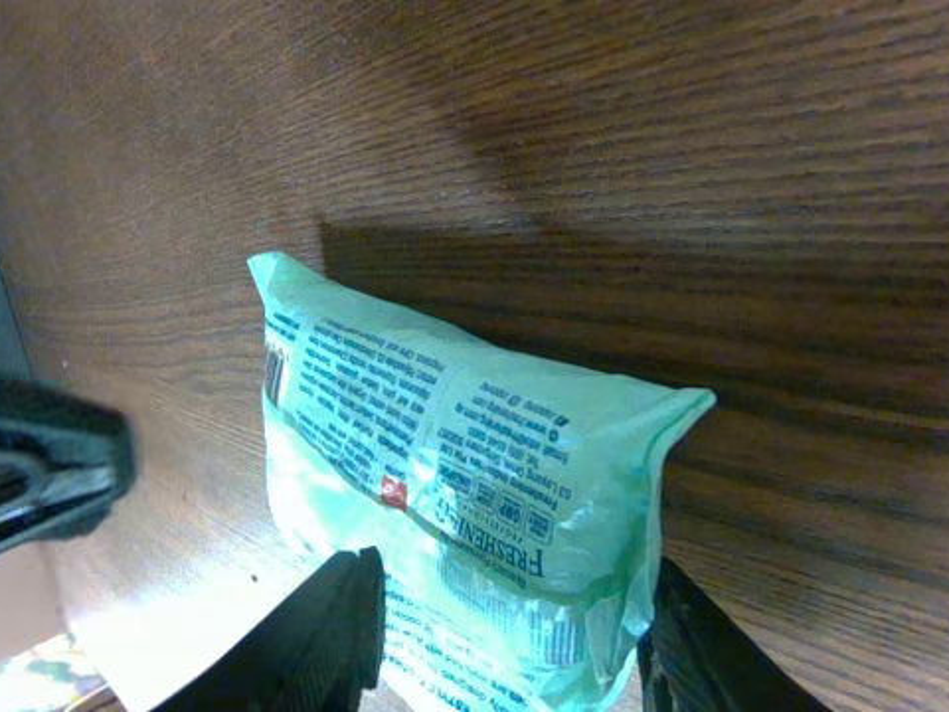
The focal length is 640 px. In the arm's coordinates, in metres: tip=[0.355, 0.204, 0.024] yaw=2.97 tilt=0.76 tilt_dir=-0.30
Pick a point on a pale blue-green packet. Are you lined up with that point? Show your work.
Pale blue-green packet: pixel (465, 453)
Where the gripper would land, going straight down: (491, 589)
Offset right in the picture ≈ -0.007 m
Offset up in the picture ≈ 0.020 m
Picture right, in the arm's axes = (cos(yaw), sin(yaw)) = (cos(2.97), sin(2.97)) = (-0.985, 0.171)
Picture up, in the arm's axes = (-sin(yaw), cos(yaw)) = (-0.171, -0.985)
Move = offset right * picture right + offset up * picture up = -0.007 * (-0.985, 0.171) + 0.020 * (-0.171, -0.985) = (0.003, -0.021) m
Goal = tip + move = (0.355, 0.204) + (0.003, -0.021) = (0.358, 0.183) m
Length of the move = sqrt(0.003^2 + (-0.021)^2) = 0.021 m
Lined up (within 0.02 m)? 0.021 >= 0.02, so no
